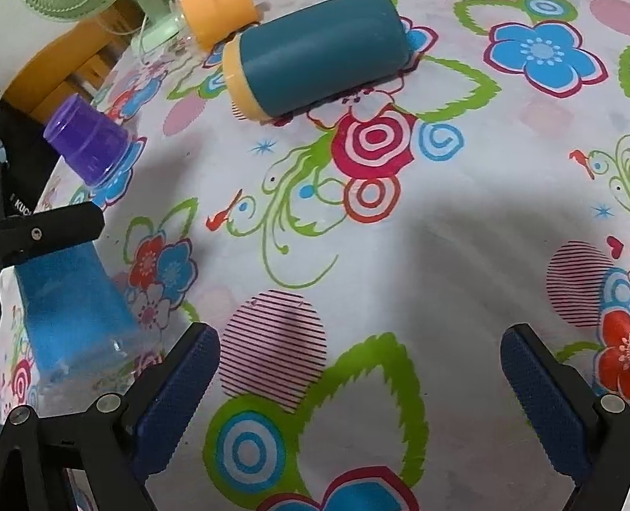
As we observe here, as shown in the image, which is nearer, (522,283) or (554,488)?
(554,488)

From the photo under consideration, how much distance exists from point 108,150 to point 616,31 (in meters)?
0.434

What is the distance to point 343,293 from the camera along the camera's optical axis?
160 mm

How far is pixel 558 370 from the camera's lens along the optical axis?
7.5 centimetres

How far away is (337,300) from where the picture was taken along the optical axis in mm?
159

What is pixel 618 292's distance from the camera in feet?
0.347

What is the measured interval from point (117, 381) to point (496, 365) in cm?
21.4

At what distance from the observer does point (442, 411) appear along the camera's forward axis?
122mm

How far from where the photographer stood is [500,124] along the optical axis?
159 mm

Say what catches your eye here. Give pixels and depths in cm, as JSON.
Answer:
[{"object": "blue cup", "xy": [70, 312], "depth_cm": 14.6}]

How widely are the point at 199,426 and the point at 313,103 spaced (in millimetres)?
205

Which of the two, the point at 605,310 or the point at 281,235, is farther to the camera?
the point at 281,235

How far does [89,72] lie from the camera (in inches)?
25.23

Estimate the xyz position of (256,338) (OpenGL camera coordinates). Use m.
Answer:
(-0.029, -0.040, -0.169)

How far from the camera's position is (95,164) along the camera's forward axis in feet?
0.938

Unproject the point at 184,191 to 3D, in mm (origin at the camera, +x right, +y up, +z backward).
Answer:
(-93, 44, -240)

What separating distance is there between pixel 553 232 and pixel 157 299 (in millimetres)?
217

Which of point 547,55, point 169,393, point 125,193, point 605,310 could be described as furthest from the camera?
point 125,193
